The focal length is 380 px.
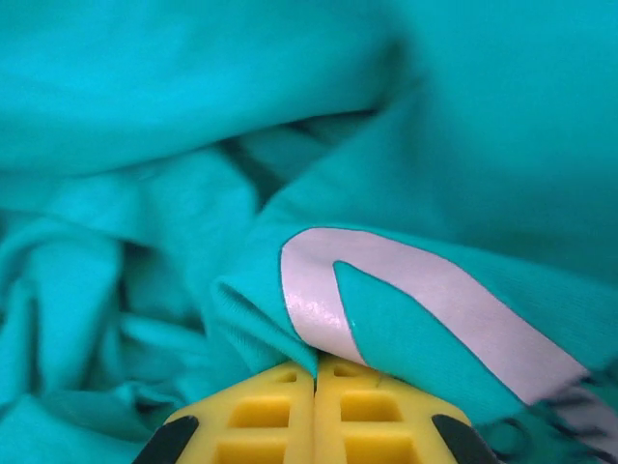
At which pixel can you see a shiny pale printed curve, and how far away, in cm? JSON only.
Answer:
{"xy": [415, 290], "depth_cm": 7.2}

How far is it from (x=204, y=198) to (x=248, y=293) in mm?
51

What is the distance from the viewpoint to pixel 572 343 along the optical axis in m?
0.067

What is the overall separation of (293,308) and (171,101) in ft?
0.227

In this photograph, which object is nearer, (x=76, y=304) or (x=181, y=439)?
(x=181, y=439)

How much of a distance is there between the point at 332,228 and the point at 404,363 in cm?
3.2

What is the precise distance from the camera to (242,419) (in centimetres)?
7.2

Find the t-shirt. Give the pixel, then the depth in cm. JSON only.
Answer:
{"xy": [145, 97], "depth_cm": 10.4}

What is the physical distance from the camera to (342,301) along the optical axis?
7.3 cm

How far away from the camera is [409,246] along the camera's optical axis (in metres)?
0.077

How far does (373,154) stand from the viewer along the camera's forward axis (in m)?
0.105

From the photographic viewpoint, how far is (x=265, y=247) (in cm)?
8.5

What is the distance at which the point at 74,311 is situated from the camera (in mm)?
119

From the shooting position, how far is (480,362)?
0.068 meters

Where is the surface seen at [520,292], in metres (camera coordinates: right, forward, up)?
(0.039, 0.070, -0.011)

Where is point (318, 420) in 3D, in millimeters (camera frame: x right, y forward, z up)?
(1, 63, -32)

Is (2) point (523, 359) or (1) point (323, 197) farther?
(1) point (323, 197)

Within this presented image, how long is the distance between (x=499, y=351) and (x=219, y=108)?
91 mm
